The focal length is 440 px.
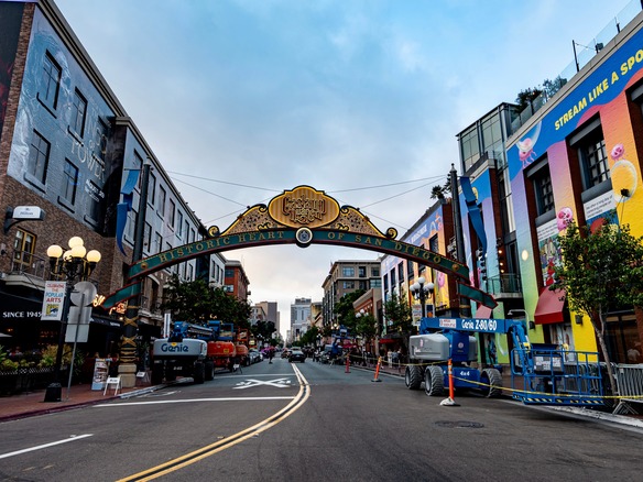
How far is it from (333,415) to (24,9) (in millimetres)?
25759

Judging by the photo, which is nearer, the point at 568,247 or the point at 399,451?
the point at 399,451

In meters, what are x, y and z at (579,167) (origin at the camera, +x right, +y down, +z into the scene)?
(12.03, -3.41, 20.27)

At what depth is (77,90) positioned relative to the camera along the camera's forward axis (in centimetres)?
2777

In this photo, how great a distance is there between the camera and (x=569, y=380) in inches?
480

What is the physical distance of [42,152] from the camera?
78.1 feet

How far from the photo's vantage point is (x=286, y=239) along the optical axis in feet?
72.7

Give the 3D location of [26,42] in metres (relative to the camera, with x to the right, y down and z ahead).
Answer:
(-15.01, -10.13, 22.33)

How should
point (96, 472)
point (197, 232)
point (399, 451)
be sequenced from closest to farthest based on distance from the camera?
point (96, 472)
point (399, 451)
point (197, 232)

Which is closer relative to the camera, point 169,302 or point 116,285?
point 116,285

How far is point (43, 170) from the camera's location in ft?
78.7

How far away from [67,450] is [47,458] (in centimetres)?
53

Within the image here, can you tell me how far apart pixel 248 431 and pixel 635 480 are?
19.7ft

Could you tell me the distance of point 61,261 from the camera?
16754mm

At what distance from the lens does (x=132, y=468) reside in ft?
19.0

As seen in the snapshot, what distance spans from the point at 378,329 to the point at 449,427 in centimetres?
4188

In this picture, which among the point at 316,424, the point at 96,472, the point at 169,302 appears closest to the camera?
the point at 96,472

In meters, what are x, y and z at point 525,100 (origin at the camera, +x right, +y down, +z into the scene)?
(14.13, -9.71, 30.12)

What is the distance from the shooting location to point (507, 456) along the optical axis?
254 inches

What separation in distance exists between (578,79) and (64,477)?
75.8 ft

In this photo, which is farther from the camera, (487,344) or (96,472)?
(487,344)

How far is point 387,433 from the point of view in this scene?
27.1 ft

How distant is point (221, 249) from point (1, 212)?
997 centimetres
